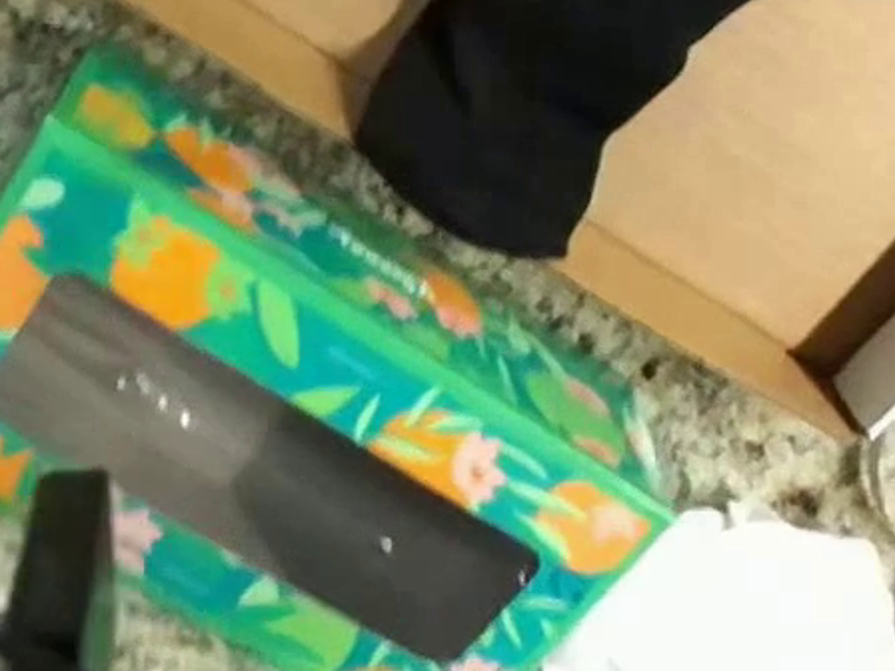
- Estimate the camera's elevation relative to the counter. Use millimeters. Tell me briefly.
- The camera is at 479 mm.
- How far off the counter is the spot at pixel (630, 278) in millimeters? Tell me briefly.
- It's 16 mm up.
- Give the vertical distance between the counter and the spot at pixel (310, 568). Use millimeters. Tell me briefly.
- It's 96 mm up.
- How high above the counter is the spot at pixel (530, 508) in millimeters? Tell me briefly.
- It's 92 mm up.
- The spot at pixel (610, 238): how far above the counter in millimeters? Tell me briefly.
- It's 0 mm up.
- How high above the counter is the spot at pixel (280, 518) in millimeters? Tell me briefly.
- Its height is 96 mm.
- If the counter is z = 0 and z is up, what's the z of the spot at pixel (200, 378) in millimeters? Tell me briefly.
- Its height is 94 mm.
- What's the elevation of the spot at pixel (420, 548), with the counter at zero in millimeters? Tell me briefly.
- It's 94 mm up.
